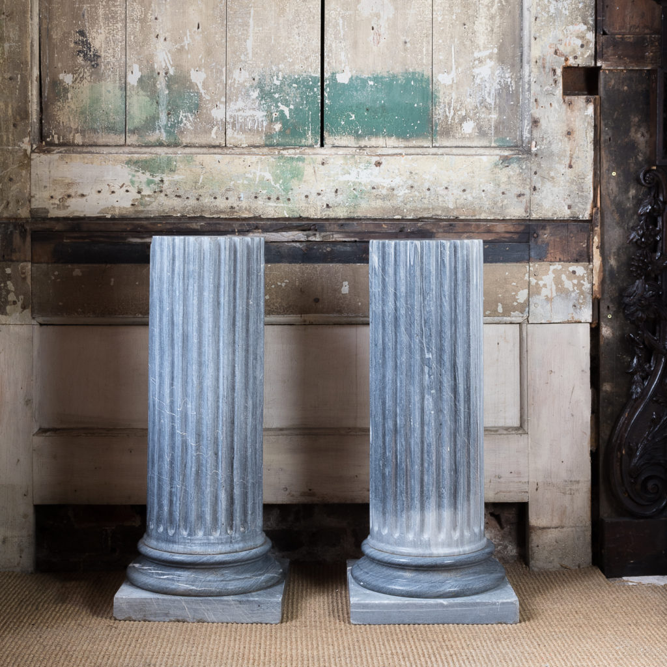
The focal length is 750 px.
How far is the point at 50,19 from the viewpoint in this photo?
2.93 m

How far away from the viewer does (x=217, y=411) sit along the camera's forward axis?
98.7 inches

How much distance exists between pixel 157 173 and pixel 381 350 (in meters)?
1.16

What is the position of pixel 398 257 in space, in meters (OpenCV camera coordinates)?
(0.22, -0.25, 2.50)

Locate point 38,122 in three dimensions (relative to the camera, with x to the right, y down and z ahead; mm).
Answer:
(-1155, -826, 2934)

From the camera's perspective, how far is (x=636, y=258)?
9.61 feet

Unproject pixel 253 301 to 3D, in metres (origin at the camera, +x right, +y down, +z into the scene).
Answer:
(-0.27, -0.11, 2.57)

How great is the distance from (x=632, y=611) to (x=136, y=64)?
2717 millimetres

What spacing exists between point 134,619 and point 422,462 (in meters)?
1.08

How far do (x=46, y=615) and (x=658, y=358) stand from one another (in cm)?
243

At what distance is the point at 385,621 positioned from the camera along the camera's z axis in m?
2.44

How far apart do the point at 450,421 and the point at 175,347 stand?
3.12ft

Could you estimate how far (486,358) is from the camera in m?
2.99

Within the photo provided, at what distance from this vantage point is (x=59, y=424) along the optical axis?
2965 mm

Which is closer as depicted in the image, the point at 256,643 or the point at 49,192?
the point at 256,643

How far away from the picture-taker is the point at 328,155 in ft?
9.67

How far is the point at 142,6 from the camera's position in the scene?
2928 mm

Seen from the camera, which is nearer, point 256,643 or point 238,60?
point 256,643

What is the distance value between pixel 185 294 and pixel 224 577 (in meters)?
0.96

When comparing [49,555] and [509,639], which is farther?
[49,555]

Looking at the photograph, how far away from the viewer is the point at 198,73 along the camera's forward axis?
9.66ft
